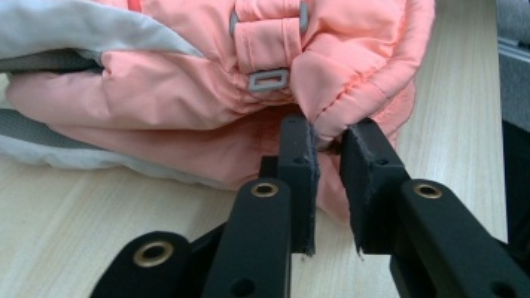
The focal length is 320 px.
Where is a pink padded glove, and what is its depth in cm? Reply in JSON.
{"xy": [213, 58], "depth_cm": 9.6}
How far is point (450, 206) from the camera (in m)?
0.065
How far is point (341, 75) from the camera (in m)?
0.088
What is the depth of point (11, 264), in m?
0.147
